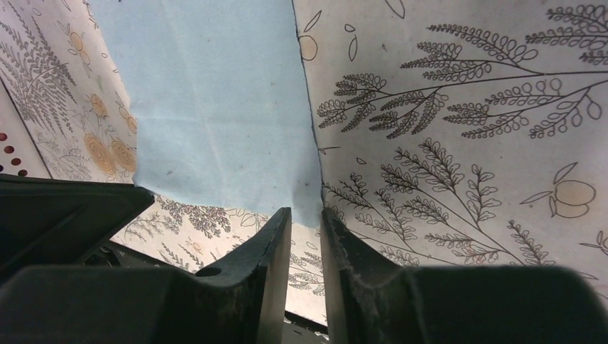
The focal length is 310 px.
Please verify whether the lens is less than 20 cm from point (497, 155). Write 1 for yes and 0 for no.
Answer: 1
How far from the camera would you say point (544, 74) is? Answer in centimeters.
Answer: 8.3 cm.
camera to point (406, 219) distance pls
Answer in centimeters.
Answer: 12.9 cm.
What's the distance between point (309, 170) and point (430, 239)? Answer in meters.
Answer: 0.060 m.
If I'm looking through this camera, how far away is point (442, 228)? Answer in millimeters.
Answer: 122 mm.
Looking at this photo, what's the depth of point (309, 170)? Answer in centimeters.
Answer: 14.4 cm.
